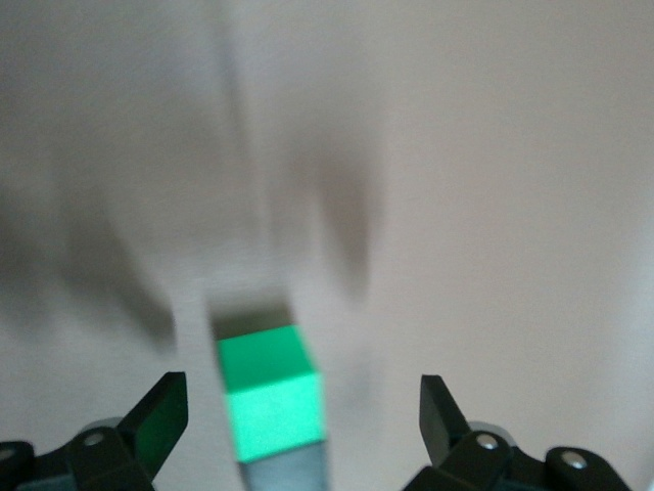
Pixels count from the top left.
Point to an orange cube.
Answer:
not found
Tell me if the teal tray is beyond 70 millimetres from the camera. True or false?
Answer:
not visible
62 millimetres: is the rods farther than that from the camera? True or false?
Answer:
not in frame
